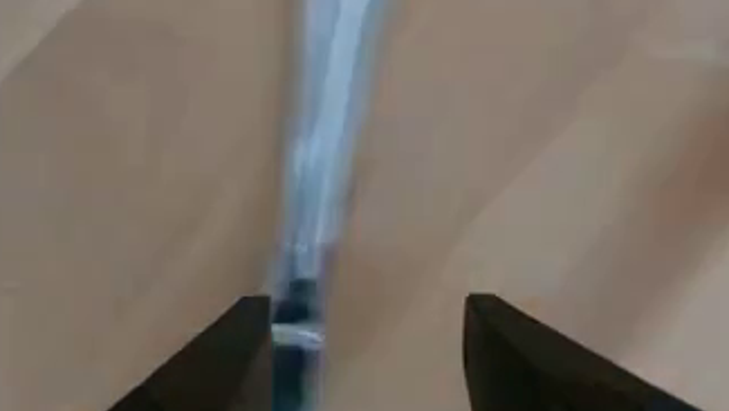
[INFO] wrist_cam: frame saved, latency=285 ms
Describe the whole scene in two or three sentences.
A long, narrow, pale bluish object with a shiny surface runs down from the top of the view, ending in a dark section crossed by a light band. It lies over a tan surface with soft shadows and lighter patches. Two dark gripper fingers show at the bottom edge, and the picture is blurry.

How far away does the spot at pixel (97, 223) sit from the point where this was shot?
approximately 5.9 inches

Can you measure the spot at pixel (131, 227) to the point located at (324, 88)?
approximately 2.0 inches

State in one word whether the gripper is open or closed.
Open

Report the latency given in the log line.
285 ms

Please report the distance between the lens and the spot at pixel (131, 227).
approximately 5.9 inches

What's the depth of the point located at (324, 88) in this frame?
approximately 6.3 inches

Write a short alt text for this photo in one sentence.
A blurry wrist-camera view of a long, shiny, pale object with a dark lower end on a tan surface.

